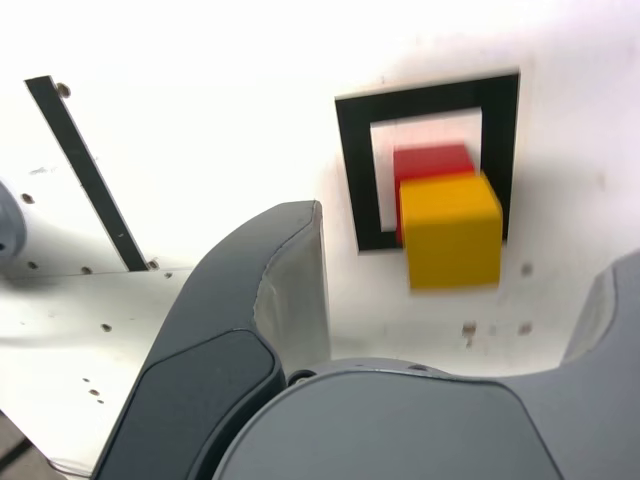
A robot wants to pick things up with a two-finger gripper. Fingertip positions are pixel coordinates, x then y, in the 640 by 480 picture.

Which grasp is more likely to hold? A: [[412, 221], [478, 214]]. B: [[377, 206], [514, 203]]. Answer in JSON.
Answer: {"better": "B", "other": "too_narrow"}

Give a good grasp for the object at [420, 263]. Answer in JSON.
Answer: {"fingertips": [[381, 224], [512, 211]]}

